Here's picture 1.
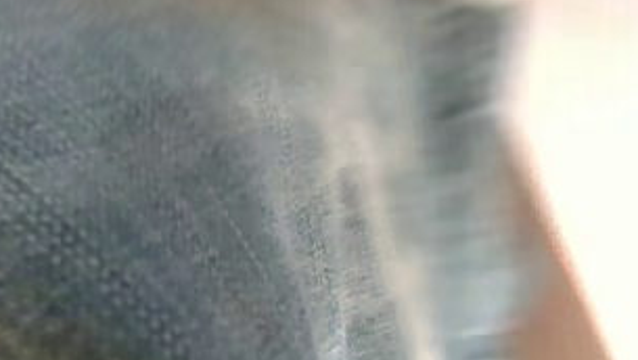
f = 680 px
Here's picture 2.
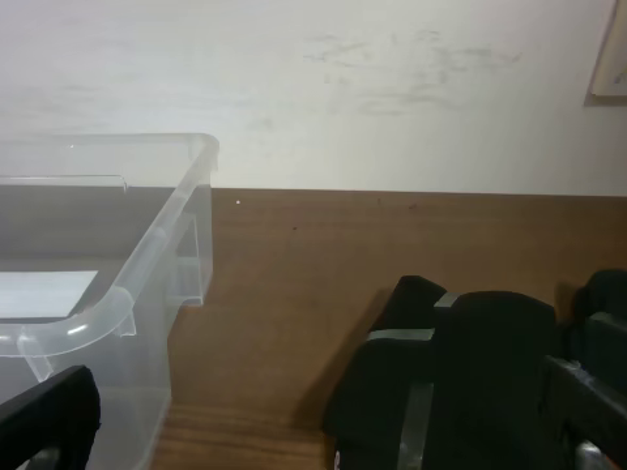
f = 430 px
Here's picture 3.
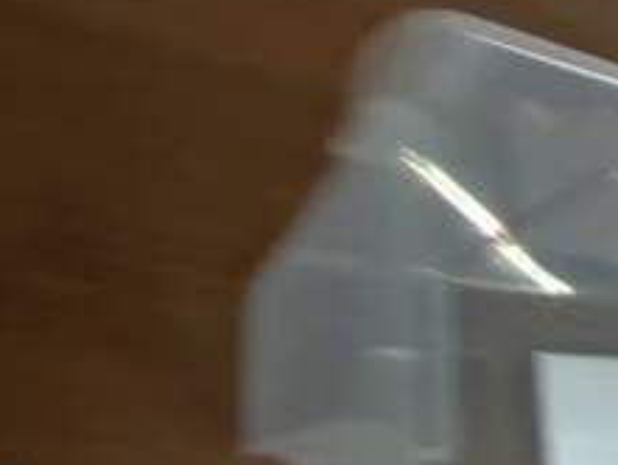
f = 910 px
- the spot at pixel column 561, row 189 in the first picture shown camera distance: 535 millimetres.
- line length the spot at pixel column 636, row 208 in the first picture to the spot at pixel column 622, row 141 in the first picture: 55 millimetres.
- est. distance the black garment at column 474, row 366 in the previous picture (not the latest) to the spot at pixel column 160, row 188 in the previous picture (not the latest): 310 millimetres.
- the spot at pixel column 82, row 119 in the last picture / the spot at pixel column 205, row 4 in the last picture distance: 71 millimetres.
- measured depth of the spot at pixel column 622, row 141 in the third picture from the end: 498 millimetres.
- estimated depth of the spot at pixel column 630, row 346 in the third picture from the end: 570 millimetres.
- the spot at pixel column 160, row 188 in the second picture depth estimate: 402 millimetres.
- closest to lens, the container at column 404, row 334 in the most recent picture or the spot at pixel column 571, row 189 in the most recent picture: The container at column 404, row 334 in the most recent picture.
